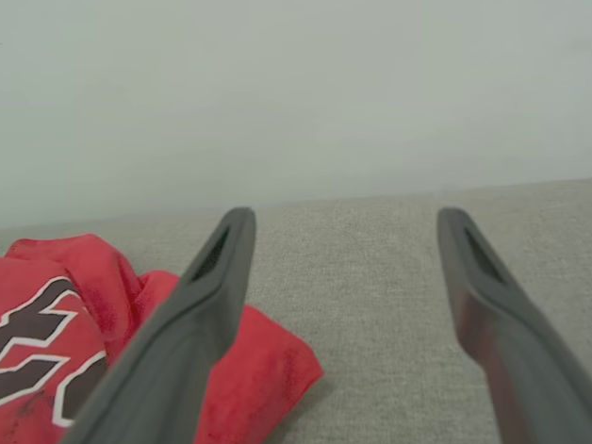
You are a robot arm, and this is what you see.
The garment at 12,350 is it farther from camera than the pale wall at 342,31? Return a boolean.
false
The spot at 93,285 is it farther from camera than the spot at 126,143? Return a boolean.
false
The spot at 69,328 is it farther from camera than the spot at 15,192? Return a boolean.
false
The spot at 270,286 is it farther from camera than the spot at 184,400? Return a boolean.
true
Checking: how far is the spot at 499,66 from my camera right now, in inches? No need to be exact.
18 inches
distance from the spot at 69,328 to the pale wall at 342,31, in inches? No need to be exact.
16 inches
